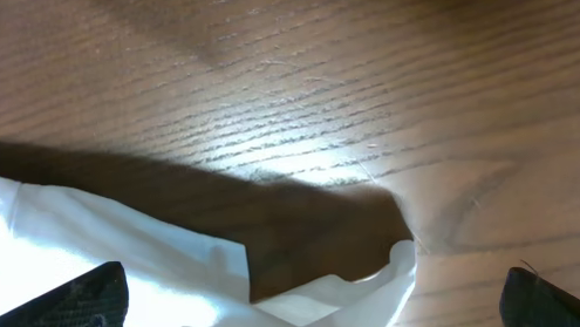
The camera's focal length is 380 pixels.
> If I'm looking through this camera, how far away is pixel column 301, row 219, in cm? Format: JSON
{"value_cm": 18.2}
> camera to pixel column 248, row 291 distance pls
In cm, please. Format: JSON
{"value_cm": 20.1}
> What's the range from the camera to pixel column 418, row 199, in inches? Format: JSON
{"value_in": 6.9}
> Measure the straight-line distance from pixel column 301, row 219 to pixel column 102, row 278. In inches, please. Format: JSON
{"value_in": 4.1}
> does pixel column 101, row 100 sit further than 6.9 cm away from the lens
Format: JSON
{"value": true}
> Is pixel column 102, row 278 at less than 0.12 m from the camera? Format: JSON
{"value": true}
